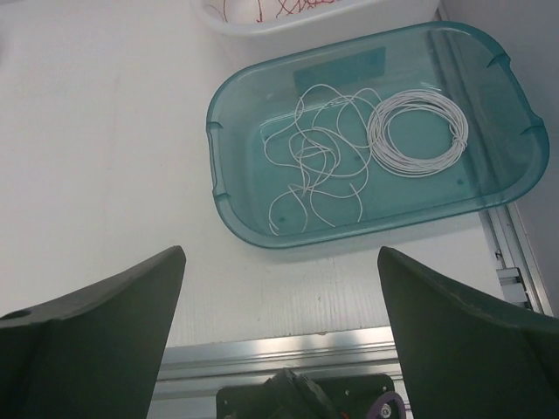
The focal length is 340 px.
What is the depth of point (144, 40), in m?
0.608
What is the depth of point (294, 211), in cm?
45.7
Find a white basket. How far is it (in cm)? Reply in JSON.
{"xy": [255, 43], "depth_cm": 40.7}
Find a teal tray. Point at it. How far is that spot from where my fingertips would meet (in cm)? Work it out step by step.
Where the fingertips would meet: pixel (277, 254), depth ≈ 14.9 cm
Teal tray: pixel (452, 58), depth ≈ 45.5 cm
Ahead = object depth - fingertip depth = 45.5 - 14.9 = 30.6 cm
Right of the fingertips ≈ 23.4 cm
Down from the fingertips ≈ -22.7 cm
Straight-line distance = sqrt(ahead^2 + right^2 + down^2) = sqrt(30.6^2 + 23.4^2 + (-22.7)^2) = 44.7 cm
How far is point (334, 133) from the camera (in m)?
0.486
